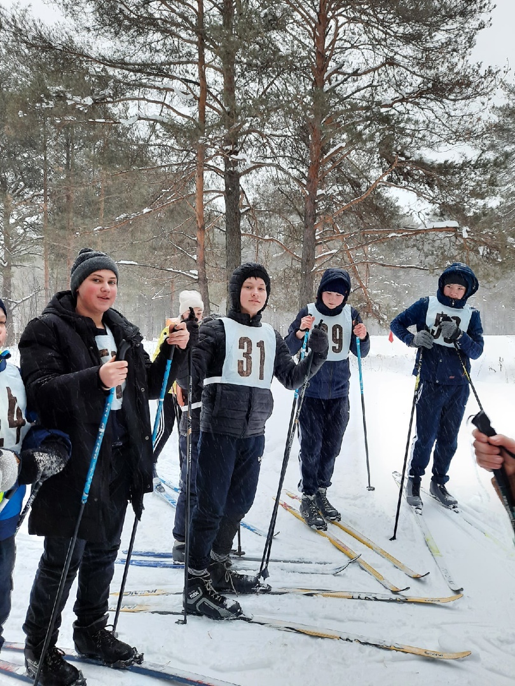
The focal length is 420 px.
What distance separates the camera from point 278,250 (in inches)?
603

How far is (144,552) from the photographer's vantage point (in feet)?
11.1

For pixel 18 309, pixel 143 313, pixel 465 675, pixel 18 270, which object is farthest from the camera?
pixel 143 313

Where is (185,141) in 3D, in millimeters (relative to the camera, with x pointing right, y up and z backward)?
(-1255, 3541, -7289)

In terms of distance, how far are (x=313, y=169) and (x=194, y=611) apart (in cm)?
805

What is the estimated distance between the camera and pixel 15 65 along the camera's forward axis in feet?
27.0

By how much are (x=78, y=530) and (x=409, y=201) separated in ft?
29.4

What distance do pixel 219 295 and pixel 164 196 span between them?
5.43 meters

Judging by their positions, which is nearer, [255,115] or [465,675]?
[465,675]

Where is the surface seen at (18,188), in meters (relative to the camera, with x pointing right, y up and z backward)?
(-9.10, 5.90, -15.84)

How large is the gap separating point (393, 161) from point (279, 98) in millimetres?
2618

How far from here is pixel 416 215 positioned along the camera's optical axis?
899cm

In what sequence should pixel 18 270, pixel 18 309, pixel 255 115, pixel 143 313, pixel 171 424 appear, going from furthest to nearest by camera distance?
1. pixel 143 313
2. pixel 18 270
3. pixel 18 309
4. pixel 255 115
5. pixel 171 424

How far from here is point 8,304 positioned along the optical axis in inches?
631

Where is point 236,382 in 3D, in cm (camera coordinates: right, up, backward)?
(-13, -25, -269)

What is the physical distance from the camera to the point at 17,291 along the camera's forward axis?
76.1 ft

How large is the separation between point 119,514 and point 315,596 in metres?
1.50

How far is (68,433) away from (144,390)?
419 mm

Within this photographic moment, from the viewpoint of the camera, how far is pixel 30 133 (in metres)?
7.68

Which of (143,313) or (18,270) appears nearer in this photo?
(18,270)

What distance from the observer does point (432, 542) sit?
3443mm

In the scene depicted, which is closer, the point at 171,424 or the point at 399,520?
the point at 399,520

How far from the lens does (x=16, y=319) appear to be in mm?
19953
